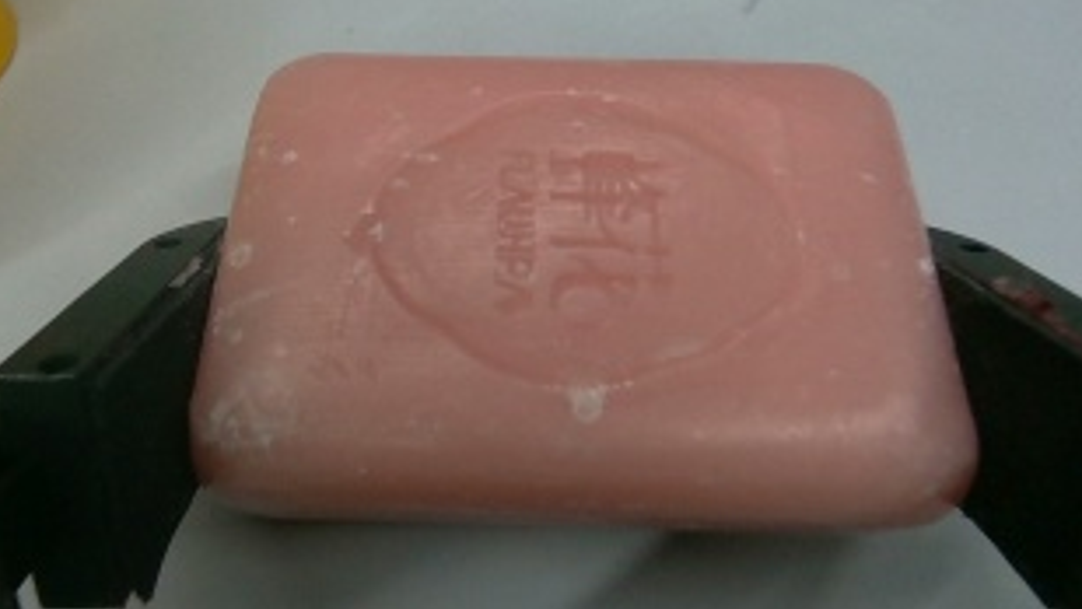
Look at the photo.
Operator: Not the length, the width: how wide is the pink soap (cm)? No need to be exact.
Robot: Around 5 cm
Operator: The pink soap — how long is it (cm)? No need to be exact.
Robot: Around 7 cm
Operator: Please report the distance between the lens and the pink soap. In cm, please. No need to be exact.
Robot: Around 7 cm
